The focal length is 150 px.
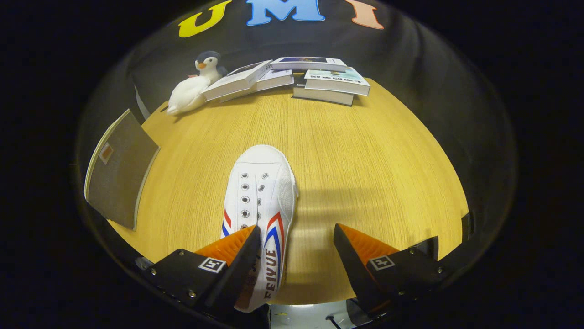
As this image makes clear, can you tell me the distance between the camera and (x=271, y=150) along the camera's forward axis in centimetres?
19.1

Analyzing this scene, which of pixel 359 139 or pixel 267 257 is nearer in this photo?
pixel 267 257

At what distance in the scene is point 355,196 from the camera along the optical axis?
201 millimetres

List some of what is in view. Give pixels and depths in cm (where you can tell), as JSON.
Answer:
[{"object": "storage box", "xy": [119, 183]}, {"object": "penguin plush", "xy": [194, 86], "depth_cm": 31.0}, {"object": "wooden table", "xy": [373, 155], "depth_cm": 24.0}, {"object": "white canvas shoe", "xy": [262, 183], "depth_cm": 16.5}]

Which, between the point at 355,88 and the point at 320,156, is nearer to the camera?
the point at 320,156

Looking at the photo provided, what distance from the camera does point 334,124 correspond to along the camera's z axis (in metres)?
0.285

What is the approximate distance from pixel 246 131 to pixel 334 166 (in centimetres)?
19.1

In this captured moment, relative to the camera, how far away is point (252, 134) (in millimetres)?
281

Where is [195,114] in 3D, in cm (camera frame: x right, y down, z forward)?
(-31.0, -19.8, 35.6)

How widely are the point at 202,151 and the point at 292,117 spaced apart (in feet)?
0.689

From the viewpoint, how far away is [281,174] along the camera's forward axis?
0.170m

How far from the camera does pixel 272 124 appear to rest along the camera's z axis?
0.966 feet

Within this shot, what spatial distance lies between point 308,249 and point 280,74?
462 mm

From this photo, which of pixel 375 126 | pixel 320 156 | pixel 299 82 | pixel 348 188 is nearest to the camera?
pixel 348 188

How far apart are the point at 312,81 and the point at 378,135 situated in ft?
0.689

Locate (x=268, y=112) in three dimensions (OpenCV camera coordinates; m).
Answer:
(-0.064, -0.154, 0.320)

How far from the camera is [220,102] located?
0.378 meters

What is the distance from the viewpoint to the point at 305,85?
0.326 m
